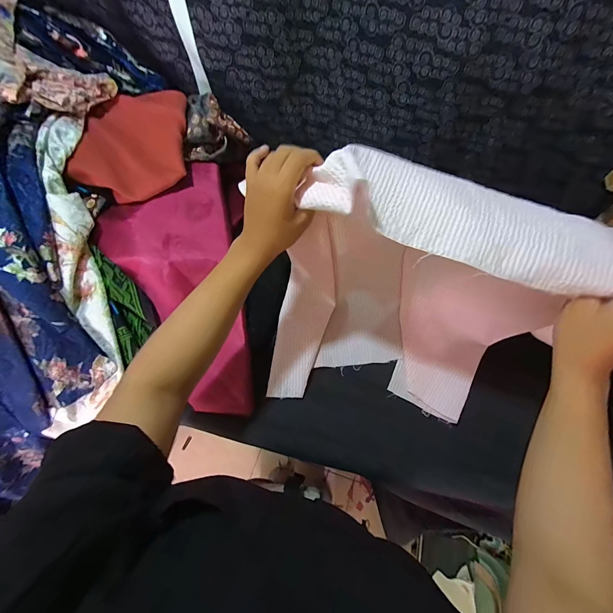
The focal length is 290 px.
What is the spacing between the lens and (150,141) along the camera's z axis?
20.56 inches

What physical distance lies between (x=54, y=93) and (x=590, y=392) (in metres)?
0.808

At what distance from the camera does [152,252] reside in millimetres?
482

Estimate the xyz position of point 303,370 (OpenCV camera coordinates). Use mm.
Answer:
(-4, 107, 484)

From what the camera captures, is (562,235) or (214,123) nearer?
(562,235)

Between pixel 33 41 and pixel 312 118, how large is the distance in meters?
0.556

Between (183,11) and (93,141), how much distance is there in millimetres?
303

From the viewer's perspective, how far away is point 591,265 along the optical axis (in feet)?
0.854

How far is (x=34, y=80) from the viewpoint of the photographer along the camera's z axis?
46.5 cm

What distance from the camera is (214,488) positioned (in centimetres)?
25.8

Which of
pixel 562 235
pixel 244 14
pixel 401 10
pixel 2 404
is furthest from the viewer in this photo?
pixel 244 14

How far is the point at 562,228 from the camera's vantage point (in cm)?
27.4

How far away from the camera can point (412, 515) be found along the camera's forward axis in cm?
67.4

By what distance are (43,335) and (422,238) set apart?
1.683ft

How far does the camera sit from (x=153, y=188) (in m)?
0.505

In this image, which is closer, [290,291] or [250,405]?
[250,405]

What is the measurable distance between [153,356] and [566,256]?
1.352 ft

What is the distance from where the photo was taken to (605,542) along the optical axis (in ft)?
0.810

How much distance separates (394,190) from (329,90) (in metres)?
0.473

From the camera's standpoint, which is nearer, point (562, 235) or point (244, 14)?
point (562, 235)

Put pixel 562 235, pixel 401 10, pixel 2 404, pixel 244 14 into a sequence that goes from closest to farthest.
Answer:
pixel 562 235 → pixel 2 404 → pixel 401 10 → pixel 244 14

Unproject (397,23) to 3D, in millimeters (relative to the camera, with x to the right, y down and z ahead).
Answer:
(154, -474, 486)

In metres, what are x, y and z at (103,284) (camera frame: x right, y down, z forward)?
(-0.311, -0.033, 0.450)
